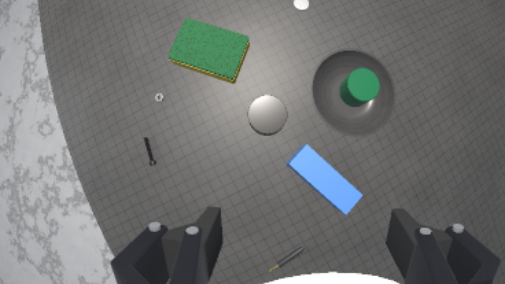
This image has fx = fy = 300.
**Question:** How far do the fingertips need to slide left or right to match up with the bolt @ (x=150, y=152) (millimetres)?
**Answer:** left by 182

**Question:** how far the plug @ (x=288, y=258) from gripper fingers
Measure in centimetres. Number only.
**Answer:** 25

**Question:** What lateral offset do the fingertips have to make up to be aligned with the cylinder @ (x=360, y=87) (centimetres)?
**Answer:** right by 8

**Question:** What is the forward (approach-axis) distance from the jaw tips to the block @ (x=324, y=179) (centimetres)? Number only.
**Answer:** 19

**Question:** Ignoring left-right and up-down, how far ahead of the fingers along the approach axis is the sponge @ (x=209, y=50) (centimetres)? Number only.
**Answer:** 25

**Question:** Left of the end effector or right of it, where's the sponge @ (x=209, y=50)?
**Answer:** left

